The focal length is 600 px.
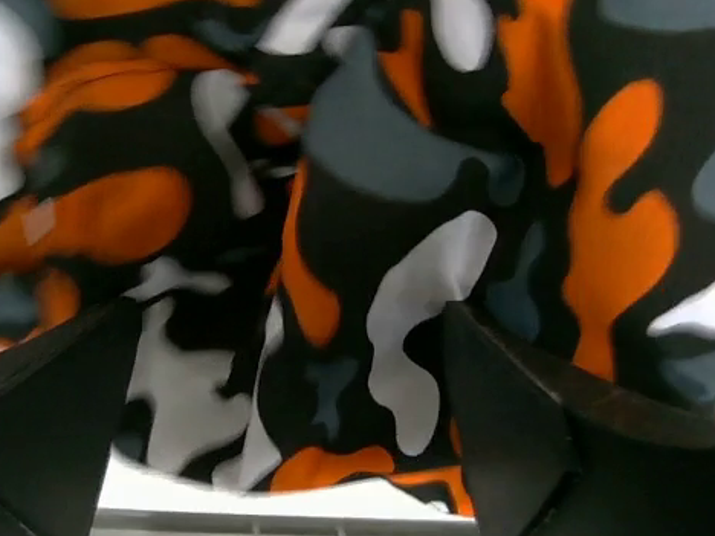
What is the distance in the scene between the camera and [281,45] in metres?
0.151

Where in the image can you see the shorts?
(335,133)

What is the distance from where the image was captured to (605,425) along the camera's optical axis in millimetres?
75

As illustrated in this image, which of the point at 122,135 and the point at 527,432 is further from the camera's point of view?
the point at 122,135

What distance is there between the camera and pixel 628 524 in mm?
68

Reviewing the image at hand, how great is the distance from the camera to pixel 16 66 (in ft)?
0.487

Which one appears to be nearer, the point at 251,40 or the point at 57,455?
the point at 57,455

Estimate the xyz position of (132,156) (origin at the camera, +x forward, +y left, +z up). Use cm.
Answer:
(15.2, 5.9, 2.9)

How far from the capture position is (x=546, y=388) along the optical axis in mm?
92

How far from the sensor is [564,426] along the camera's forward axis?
0.082 metres

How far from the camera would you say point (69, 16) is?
145 millimetres

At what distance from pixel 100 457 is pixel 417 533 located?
0.285 meters

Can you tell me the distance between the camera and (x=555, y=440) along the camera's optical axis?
8.5 cm

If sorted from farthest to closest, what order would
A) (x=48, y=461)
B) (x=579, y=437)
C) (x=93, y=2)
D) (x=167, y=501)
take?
(x=167, y=501) → (x=93, y=2) → (x=48, y=461) → (x=579, y=437)

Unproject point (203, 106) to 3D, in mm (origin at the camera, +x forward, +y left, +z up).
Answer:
(156, 40, 43)

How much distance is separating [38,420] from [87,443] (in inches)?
0.92

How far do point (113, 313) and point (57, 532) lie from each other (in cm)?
4.7

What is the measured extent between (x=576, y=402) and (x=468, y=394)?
0.149 ft
